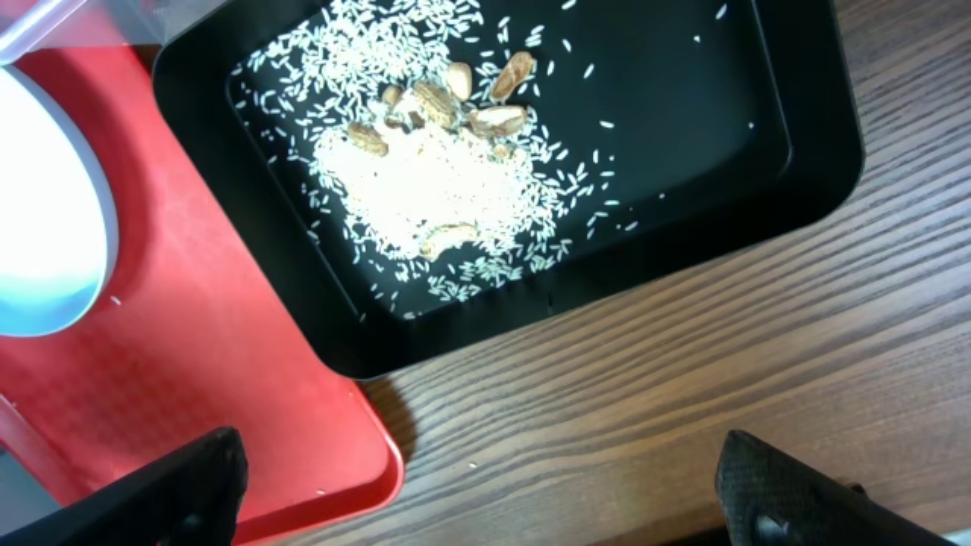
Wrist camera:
Only counting the approach direction, the black tray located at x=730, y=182 is forward of the fingertip plane by 17cm.
In the wrist camera view, aligning the jaws with the black tray takes a move of 12cm right and 1cm up.
